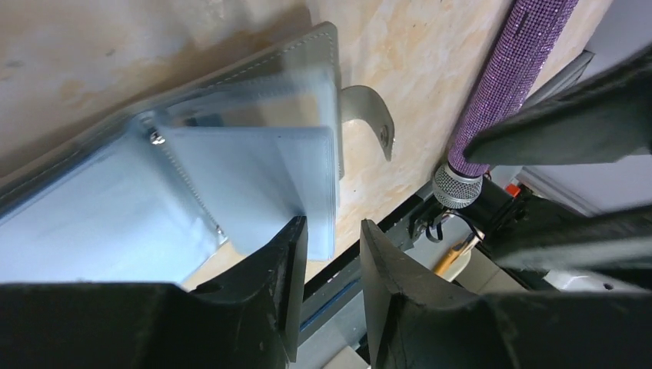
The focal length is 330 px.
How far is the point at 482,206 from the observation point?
420 mm

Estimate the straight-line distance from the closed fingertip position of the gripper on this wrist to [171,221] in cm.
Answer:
7.3

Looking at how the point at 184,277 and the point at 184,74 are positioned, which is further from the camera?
the point at 184,277

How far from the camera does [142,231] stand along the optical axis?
14.4 cm

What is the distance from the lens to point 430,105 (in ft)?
0.854

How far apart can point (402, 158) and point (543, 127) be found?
19.8cm

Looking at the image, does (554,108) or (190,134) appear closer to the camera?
(554,108)

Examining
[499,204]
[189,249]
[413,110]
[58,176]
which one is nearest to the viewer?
[58,176]

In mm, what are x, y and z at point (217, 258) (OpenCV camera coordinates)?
(-69, 45, 201)

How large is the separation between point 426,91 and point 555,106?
158 millimetres

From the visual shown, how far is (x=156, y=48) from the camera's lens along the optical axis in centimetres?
10.5

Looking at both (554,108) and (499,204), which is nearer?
(554,108)

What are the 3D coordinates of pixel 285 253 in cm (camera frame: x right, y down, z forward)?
(-1.4, 2.1, 10.0)

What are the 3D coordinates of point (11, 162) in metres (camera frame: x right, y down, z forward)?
(-0.096, -0.007, 0.099)

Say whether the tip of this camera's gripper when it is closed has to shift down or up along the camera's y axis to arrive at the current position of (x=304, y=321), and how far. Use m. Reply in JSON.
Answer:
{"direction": "down", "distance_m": 0.147}

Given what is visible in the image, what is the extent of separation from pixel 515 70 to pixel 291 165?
0.732ft

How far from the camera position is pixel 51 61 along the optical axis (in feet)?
0.296

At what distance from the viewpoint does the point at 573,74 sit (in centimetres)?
52.7

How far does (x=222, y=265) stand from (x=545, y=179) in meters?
0.689

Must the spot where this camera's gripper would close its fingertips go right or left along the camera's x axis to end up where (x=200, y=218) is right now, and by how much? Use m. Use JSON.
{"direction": "left", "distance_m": 0.064}

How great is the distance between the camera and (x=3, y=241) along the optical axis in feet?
0.346

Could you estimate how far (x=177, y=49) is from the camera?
0.110 meters

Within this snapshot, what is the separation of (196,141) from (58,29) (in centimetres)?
4.8

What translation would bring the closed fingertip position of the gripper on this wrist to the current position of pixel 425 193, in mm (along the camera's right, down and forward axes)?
(116, -8, 262)

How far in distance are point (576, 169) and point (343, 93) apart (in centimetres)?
64.9

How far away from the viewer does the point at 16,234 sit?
107 mm

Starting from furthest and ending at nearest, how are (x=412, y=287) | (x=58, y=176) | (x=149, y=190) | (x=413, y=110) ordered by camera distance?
(x=413, y=110) → (x=149, y=190) → (x=58, y=176) → (x=412, y=287)
